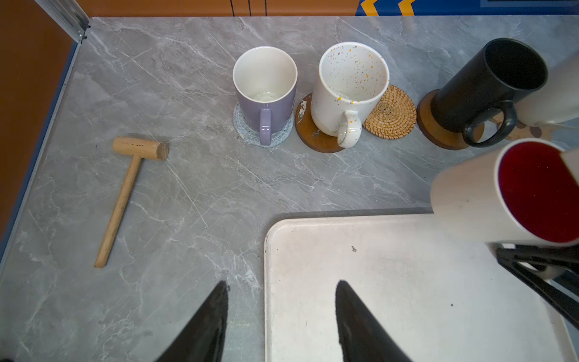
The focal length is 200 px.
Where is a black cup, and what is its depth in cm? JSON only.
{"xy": [479, 90], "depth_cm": 27.5}
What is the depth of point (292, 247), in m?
0.290
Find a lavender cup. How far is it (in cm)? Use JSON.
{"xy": [264, 90], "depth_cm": 34.7}
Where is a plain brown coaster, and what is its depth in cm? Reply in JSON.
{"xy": [438, 136], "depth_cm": 33.9}
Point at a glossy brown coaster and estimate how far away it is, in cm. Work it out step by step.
Position in the image: (310, 136)
Edge pixels: (298, 104), (327, 153)
Size in the image = sqrt((327 - 298)^2 + (153 - 104)^2) = 57 px
Actual size ≈ 9.6 cm
Depth = focal length * actual size / size in the image = 200 * 9.6 / 57 = 33.7 cm
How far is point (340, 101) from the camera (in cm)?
24.8
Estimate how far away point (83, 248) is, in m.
0.289
